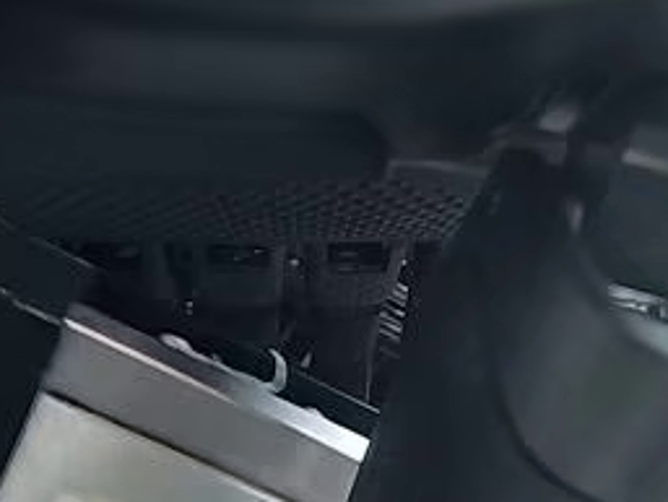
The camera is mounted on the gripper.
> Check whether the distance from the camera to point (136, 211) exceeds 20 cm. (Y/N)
N
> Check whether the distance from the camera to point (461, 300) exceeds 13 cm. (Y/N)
N
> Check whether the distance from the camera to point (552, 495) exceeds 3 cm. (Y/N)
Y
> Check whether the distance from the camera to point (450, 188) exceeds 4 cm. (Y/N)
Y
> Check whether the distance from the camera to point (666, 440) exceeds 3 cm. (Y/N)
Y
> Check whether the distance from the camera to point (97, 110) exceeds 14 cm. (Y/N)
N
